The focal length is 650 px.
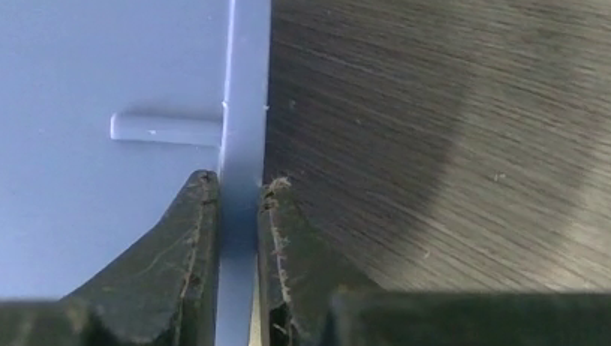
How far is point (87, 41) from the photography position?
0.138 m

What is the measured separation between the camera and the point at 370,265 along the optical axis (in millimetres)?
301

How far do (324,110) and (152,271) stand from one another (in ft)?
0.755

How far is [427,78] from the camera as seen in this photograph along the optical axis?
0.268 metres

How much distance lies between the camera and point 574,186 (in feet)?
0.753

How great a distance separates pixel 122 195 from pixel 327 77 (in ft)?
0.602

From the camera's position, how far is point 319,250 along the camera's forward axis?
3.92 inches

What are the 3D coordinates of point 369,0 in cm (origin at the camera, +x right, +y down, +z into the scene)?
(2.8, -7.7, 28.6)

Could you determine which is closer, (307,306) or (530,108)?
(307,306)

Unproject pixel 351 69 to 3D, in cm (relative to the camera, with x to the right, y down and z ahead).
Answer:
(2.0, -4.8, 29.8)

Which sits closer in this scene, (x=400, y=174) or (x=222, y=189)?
(x=222, y=189)

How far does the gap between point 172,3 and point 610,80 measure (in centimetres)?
14.8

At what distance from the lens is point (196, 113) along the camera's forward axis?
5.71 inches

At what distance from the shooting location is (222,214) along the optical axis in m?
0.139

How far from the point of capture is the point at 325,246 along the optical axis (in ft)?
0.334

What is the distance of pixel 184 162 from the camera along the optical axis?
14.4cm

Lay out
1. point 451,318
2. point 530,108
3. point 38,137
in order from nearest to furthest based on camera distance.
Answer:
point 451,318, point 38,137, point 530,108

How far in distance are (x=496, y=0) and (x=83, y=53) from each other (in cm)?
16.4

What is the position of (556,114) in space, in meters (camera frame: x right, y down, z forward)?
(0.087, -0.021, 0.231)

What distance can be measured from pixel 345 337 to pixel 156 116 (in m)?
0.110

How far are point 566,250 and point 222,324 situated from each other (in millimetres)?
144

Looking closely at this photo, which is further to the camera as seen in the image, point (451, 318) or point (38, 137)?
point (38, 137)

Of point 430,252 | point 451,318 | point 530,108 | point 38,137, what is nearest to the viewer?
point 451,318
